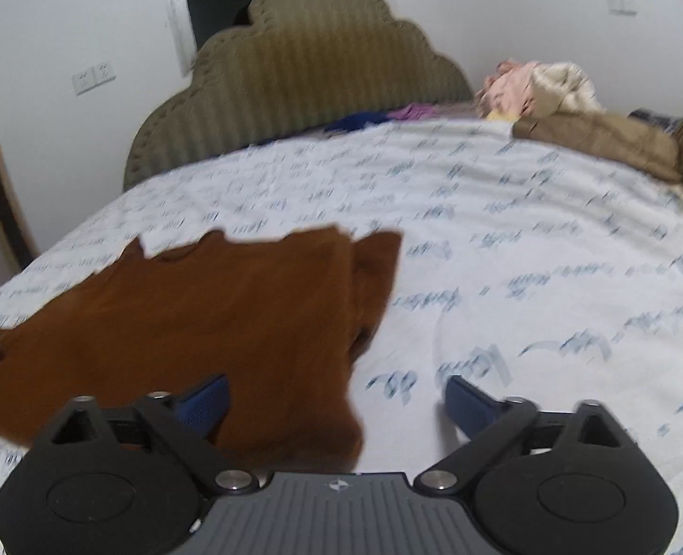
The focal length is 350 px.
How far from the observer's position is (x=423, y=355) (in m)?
0.18

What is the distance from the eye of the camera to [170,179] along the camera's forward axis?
2.460 feet

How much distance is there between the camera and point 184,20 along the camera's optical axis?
1074 mm

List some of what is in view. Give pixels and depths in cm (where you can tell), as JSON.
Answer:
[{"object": "rust-brown garment", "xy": [191, 328]}, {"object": "bed sheet", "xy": [506, 245], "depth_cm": 25.9}]

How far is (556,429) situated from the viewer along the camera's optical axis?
7.3cm

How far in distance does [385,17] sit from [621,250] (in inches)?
75.54

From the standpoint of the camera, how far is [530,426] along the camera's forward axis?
0.07 m

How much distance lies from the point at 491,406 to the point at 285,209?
15.10 inches

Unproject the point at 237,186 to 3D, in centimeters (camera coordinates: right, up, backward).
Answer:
(-18.3, 16.1, -58.2)

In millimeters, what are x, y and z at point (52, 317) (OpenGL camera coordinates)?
(-309, -38, -277)

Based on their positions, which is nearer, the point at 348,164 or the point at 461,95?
the point at 348,164

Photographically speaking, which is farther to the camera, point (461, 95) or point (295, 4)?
point (461, 95)

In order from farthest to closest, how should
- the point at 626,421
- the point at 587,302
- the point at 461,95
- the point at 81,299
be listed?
the point at 461,95 > the point at 81,299 > the point at 587,302 > the point at 626,421

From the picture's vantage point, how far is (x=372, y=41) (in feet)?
5.01

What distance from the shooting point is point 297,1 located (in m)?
1.24

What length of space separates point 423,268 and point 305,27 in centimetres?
158.5

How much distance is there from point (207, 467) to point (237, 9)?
180.4 cm

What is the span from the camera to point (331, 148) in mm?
663
